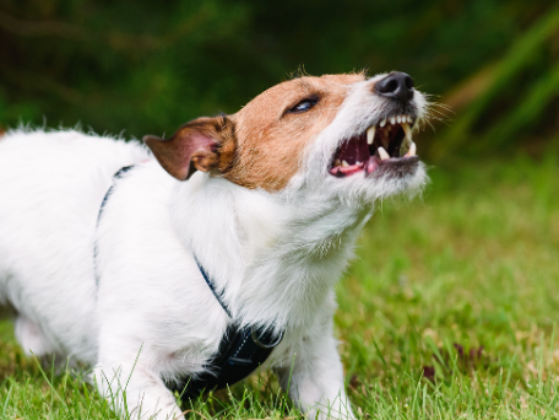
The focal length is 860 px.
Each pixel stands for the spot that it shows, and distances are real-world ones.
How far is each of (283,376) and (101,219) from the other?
78 centimetres

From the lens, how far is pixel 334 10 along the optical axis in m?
7.02

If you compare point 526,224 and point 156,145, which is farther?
point 526,224

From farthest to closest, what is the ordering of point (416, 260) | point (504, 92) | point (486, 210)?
point (504, 92) → point (486, 210) → point (416, 260)

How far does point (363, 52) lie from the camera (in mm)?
6914

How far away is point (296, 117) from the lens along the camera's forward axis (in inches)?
98.3

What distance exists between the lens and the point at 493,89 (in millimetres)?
7200

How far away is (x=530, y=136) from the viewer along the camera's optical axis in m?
8.23

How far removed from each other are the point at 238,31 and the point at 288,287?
12.3 ft

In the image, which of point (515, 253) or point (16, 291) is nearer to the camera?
point (16, 291)

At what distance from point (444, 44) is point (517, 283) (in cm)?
344

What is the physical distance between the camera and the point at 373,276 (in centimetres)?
445

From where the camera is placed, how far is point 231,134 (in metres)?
2.56

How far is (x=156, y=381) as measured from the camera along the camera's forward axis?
2.47m

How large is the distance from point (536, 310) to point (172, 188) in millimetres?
1808

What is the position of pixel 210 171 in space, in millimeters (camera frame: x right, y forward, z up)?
(-202, 2525, 113)

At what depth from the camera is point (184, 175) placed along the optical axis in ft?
8.02

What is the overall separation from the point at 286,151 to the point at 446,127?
5642 mm

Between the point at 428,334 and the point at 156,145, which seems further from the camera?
the point at 428,334

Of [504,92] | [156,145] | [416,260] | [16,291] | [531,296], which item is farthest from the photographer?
[504,92]

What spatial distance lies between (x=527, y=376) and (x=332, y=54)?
4.24 meters

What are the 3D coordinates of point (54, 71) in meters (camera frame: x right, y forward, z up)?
(-1.60, 6.13, 0.98)

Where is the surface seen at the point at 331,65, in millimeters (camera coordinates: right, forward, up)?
(400, 6661, 1107)
